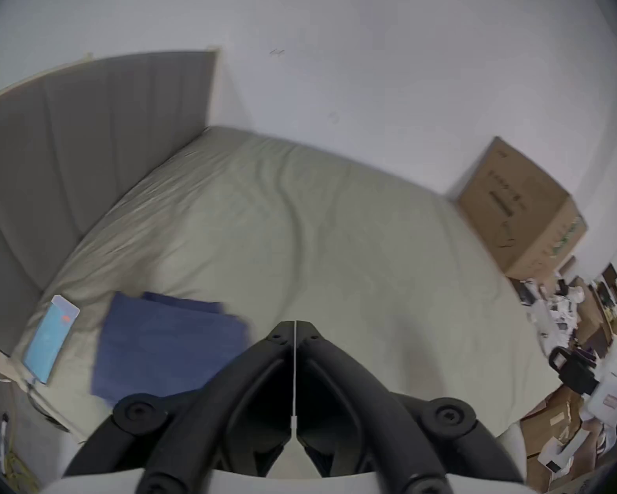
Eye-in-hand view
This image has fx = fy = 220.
dist pixel (x=144, y=349) to pixel (x=453, y=111), in cm? Leave out the unit. 140.5
Camera-to-pixel (x=453, y=111) range, in cm? Leave out the unit. 82.9
what depth is pixel (x=134, y=389) at
[cm] Leave out the unit. 21.3
In this picture, how far from the camera is pixel (x=360, y=338), in cm? Leave out the unit. 40.2
Figure out the depth difference between pixel (x=442, y=199) and the closer pixel (x=186, y=225)
[cm] Leave out the unit. 64.9
Camera-to-pixel (x=144, y=349) range, in cm? Leave out the unit. 26.0
how far between pixel (x=186, y=225) and pixel (x=447, y=162)
[cm] Leave out the unit. 127.9
